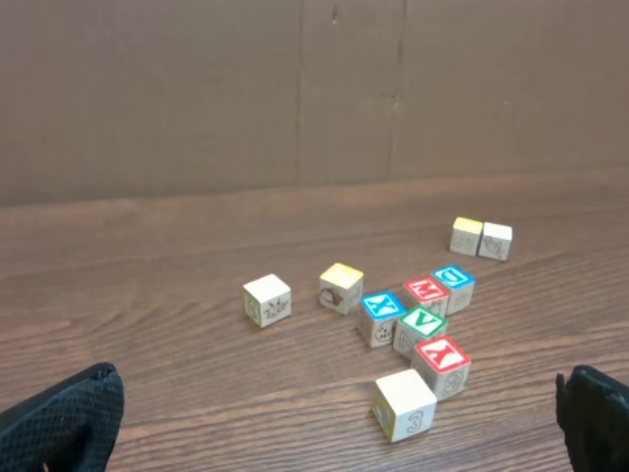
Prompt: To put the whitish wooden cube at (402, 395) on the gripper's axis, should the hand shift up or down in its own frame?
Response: down

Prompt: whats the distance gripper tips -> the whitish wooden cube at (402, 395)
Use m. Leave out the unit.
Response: 0.192

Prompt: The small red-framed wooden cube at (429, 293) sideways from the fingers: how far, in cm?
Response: 7.9 right

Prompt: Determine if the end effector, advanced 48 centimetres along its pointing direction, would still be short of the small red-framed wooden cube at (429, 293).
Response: No

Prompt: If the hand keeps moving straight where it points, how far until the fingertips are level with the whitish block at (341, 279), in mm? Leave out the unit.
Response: 251

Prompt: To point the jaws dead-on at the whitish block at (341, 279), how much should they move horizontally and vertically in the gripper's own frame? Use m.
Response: 0.003 right, then 0.128 down

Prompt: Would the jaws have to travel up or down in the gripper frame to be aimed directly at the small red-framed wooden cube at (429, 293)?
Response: down

